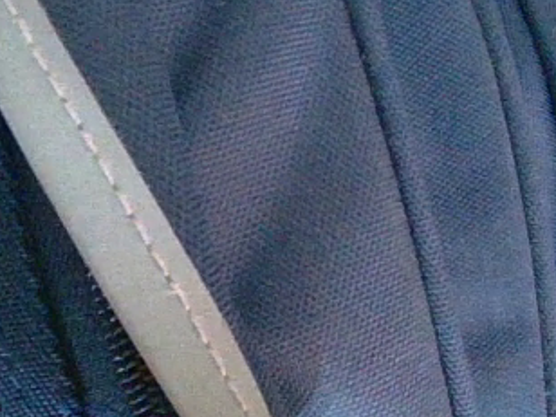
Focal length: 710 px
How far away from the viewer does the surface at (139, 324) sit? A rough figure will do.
Approximately 3 in
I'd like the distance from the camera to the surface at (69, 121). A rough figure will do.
Approximately 3 in
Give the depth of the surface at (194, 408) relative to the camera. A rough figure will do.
Approximately 3 in
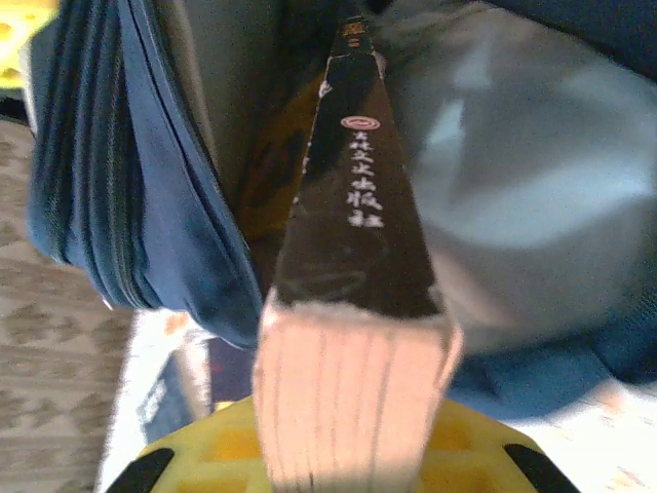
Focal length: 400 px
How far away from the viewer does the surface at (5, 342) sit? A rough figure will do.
Approximately 26 in
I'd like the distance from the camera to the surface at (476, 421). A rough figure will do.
Approximately 3 in
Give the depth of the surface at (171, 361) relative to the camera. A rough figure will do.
Approximately 24 in
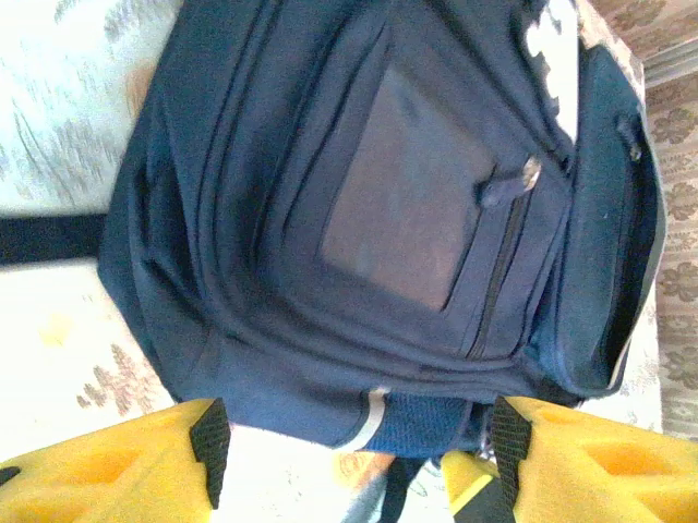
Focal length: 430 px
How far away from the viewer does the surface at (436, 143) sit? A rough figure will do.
Approximately 7 in
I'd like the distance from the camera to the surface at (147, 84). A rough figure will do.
Approximately 9 in
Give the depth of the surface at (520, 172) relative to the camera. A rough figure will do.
Approximately 8 in
